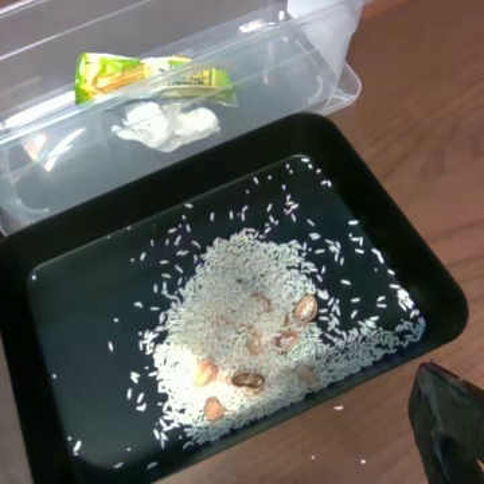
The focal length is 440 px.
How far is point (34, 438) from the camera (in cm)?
25.8
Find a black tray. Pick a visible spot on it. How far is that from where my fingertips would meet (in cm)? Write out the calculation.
Where the fingertips would meet: pixel (188, 400), depth ≈ 9.5 cm
Black tray: pixel (69, 281), depth ≈ 32.7 cm
Ahead = object depth - fingertip depth = 32.7 - 9.5 = 23.2 cm
Right of the fingertips ≈ -9.0 cm
Down from the fingertips ≈ -0.3 cm
Distance = √(ahead² + right² + down²) = √(23.2² + (-9.0)² + (-0.3)²) = 24.9 cm
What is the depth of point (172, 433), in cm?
27.2
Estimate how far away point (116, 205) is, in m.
0.326
